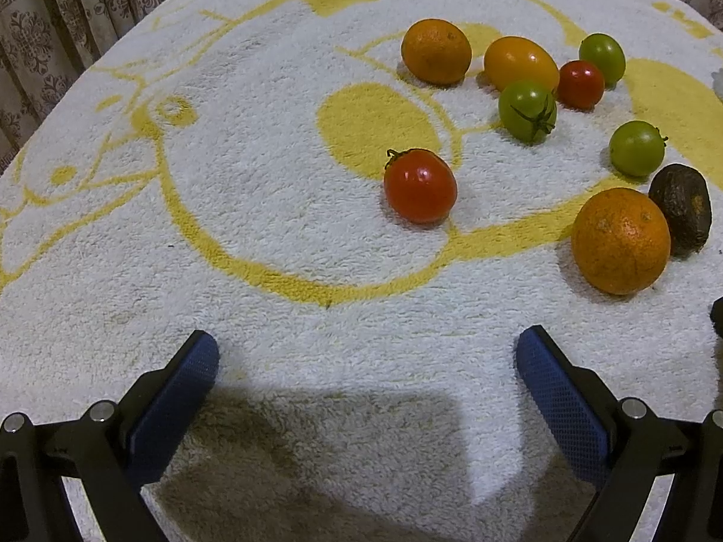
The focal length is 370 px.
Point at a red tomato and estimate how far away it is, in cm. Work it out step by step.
Pixel: (418, 179)
Endpoints: (420, 148), (420, 223)
Apparent size = 223 − 148 = 75 px
Physical size ≈ 2.7 cm
Depth = focal length × physical size / apparent size = 370 × 2.7 / 75 = 13.3 cm
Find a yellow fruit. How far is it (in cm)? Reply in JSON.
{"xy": [621, 230], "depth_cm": 9.8}
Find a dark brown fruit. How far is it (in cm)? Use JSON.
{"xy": [680, 193], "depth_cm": 10.9}
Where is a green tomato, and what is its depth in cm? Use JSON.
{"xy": [601, 50], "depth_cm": 17.5}
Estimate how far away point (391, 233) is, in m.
0.134
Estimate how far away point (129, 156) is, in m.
0.169
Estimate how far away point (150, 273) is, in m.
0.127
